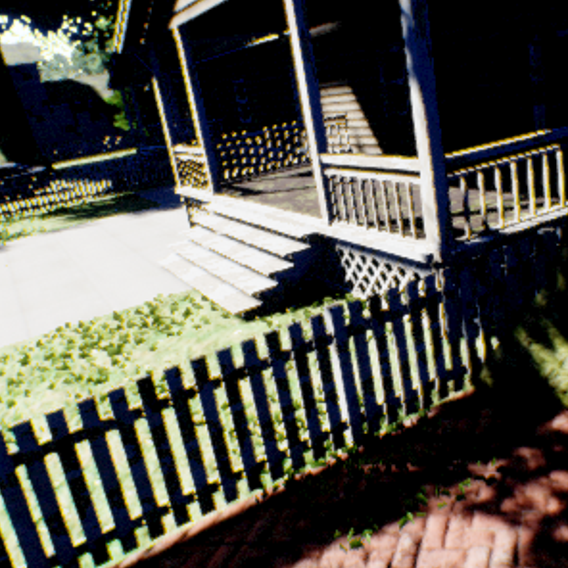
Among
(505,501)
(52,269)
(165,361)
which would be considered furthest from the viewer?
(52,269)

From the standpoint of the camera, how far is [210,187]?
43.6ft

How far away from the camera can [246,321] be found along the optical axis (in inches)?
347

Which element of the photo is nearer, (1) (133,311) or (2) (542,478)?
(2) (542,478)

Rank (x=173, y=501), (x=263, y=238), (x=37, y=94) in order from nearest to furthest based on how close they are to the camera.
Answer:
(x=173, y=501) → (x=263, y=238) → (x=37, y=94)

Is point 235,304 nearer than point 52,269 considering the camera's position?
Yes

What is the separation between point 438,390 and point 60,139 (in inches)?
2188

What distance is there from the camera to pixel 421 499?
4.50 m

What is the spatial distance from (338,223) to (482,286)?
331cm

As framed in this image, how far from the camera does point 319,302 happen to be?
894 cm

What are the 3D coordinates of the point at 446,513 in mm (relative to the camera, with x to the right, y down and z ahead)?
(1174, 1631, 4342)

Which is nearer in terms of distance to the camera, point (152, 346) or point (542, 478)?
point (542, 478)

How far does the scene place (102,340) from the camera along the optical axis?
9201 millimetres

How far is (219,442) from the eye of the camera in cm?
476

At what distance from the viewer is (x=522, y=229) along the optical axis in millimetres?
6861

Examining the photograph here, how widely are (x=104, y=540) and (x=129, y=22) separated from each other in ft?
38.6

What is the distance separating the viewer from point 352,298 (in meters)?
8.72

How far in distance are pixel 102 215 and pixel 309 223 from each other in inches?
510

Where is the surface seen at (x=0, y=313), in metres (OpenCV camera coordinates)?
(-4.92, 0.50, 11.56)

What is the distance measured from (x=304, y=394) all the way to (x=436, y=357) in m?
1.35

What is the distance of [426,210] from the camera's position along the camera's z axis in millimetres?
6545

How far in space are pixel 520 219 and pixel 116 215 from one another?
602 inches

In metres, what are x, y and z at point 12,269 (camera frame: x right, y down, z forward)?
(-6.15, -0.37, 14.98)
